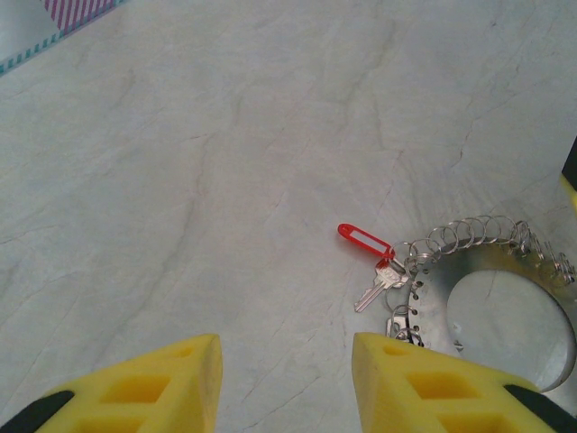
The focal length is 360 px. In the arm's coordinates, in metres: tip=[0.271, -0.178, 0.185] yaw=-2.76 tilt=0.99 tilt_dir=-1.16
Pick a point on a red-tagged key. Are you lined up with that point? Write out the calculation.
Red-tagged key: pixel (349, 232)
Going straight down, the gripper lands at: (299, 398)
Gap right in the picture ≈ 0.045 m
Gap up in the picture ≈ 0.119 m
Picture right, in the arm's axes = (cos(yaw), sin(yaw)) = (cos(-2.76), sin(-2.76)) = (-0.928, -0.372)
Picture up, in the arm's axes = (-sin(yaw), cos(yaw)) = (0.372, -0.928)
Move = gap right · picture right + gap up · picture up = 0.045 · (-0.928, -0.372) + 0.119 · (0.372, -0.928) = (0.003, -0.127) m
Goal = tip + move = (0.271, -0.178) + (0.003, -0.127) = (0.274, -0.305) m
Distance to move = √(0.003² + (-0.127)²) = 0.127 m
Lined up (within 0.02 m)? 0.127 ≥ 0.02, so no
